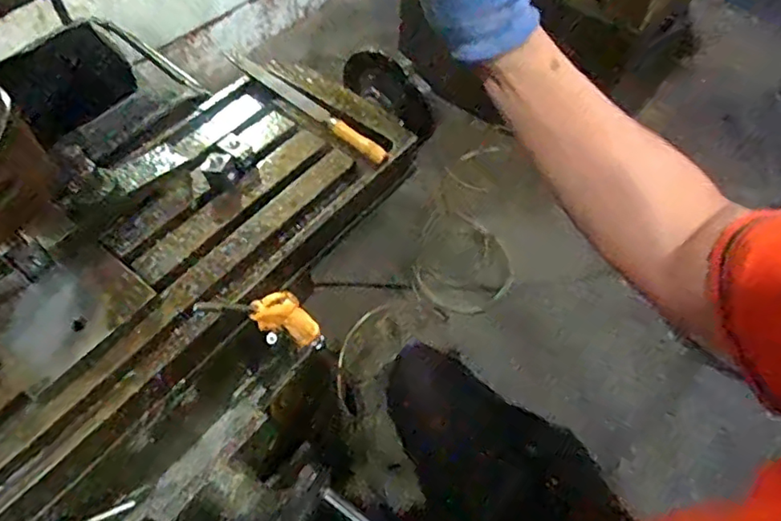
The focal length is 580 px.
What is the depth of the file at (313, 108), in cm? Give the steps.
Edges: (225, 55), (384, 162)
Real span ≈ 23.1 cm
Span in the image = √((384 - 225)² + (162 - 55)²) = 192 px
Distance from the camera = focal length × real span / span in the image = 580 × 23.1 / 192 = 69.8 cm
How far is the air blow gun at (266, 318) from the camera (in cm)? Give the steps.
Edges: (195, 304), (320, 346)
Real span ≈ 13.5 cm
Span in the image = √((320 - 195)² + (346 - 304)²) = 132 px
Distance from the camera = focal length × real span / span in the image = 580 × 13.5 / 132 = 59.3 cm
